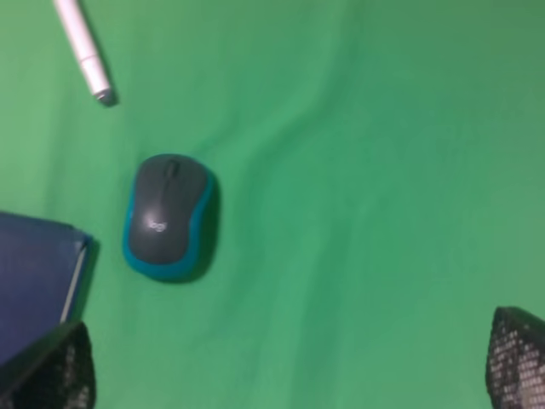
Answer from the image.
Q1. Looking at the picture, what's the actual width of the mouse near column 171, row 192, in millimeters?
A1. Around 55 millimeters across.

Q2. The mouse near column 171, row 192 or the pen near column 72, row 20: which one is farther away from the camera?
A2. That's the pen.

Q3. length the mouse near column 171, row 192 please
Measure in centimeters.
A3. It's 9.6 centimeters long.

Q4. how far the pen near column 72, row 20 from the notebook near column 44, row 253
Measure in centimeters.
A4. approx 20.1 centimeters

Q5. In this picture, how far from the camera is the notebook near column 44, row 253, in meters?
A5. Its depth is about 0.387 meters.

